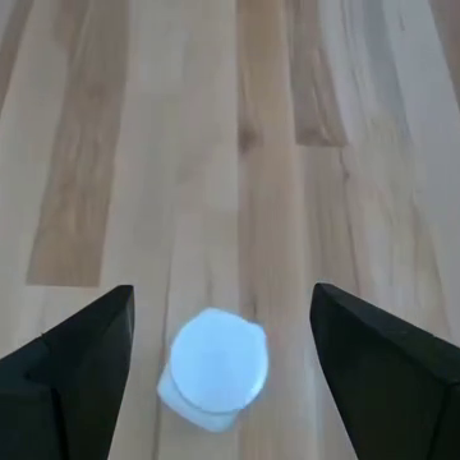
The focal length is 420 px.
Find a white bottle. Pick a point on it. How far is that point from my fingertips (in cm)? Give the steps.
Where the fingertips would meet: at (226, 304), depth ≈ 10.9 cm
White bottle: at (216, 369), depth ≈ 16.2 cm
Ahead = object depth - fingertip depth = 16.2 - 10.9 = 5.3 cm
Right of the fingertips ≈ 0.1 cm
Down from the fingertips ≈ 3.4 cm
Distance = sqrt(ahead^2 + right^2 + down^2) = sqrt(5.3^2 + 0.1^2 + 3.4^2) = 6.3 cm
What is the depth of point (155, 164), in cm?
29.6
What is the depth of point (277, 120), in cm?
31.5
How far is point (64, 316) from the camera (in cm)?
25.1
